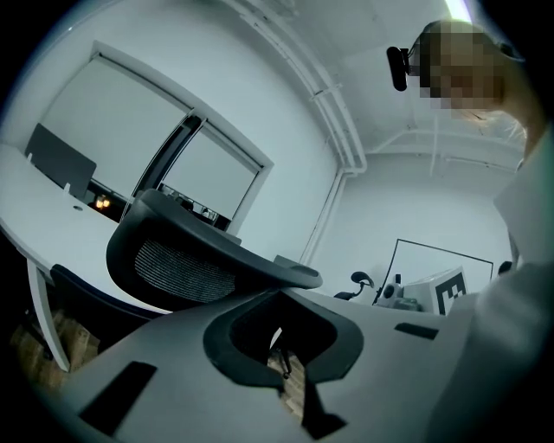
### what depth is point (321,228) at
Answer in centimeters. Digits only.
188.3

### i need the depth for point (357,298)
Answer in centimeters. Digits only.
133.6

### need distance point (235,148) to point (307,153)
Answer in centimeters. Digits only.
86.0

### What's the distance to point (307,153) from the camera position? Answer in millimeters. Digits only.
1452

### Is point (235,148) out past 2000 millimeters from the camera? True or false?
False.

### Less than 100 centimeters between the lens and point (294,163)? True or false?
False.

